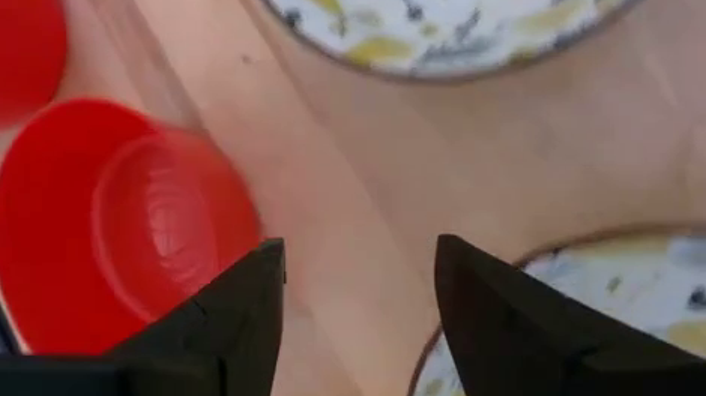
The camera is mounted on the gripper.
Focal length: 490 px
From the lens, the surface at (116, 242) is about 22.8 centimetres away.
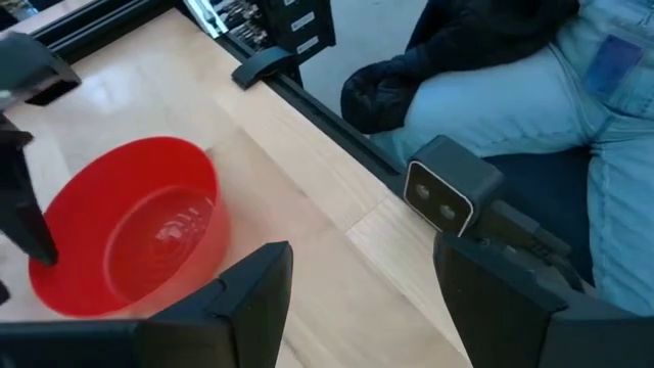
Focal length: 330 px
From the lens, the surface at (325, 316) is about 19.3 centimetres away.
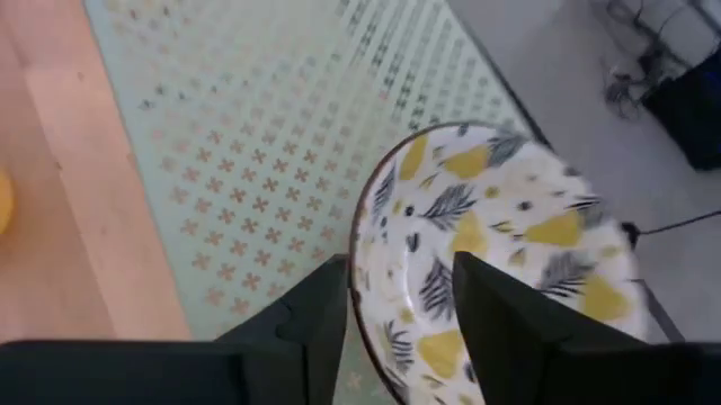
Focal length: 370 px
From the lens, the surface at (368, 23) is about 22.9 centimetres away.
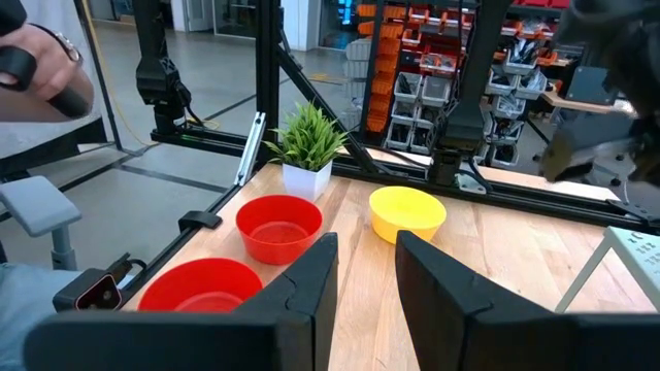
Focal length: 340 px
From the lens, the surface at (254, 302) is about 6.2 centimetres away.
